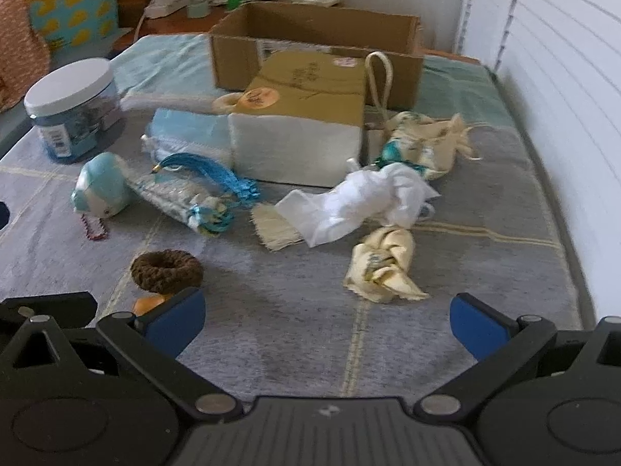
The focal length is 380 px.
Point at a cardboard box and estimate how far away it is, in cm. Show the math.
Position in the image: (295, 126)
Endpoints: (234, 111), (362, 123)
Apparent size = sqrt((362 - 234)^2 + (123 - 111)^2) = 129 px
Actual size: about 9.2 cm
Distance from the camera = focal length * actual size / apparent size = 380 * 9.2 / 129 = 27.1 cm
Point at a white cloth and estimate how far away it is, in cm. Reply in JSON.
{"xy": [392, 195], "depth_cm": 22.6}
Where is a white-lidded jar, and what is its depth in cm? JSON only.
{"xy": [73, 105], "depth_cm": 27.9}
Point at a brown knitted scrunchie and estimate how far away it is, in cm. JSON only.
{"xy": [167, 271], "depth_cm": 20.1}
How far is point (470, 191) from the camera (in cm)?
29.3
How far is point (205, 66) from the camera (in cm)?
46.2
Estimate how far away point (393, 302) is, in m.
0.22
